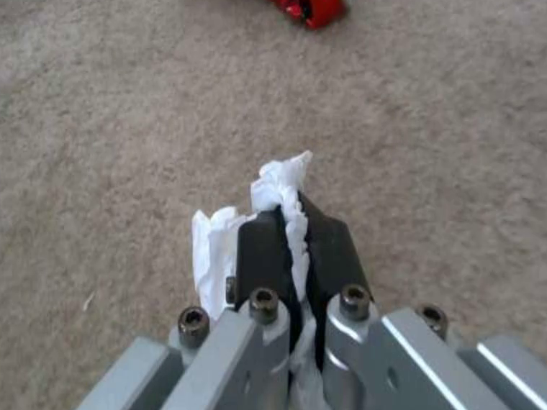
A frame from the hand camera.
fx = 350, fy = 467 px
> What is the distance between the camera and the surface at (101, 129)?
~20 cm
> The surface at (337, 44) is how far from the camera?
~20 cm
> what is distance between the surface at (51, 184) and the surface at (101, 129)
~4 cm
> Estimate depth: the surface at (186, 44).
~22 cm
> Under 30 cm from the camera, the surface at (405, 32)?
yep
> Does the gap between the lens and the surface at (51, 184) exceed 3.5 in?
yep
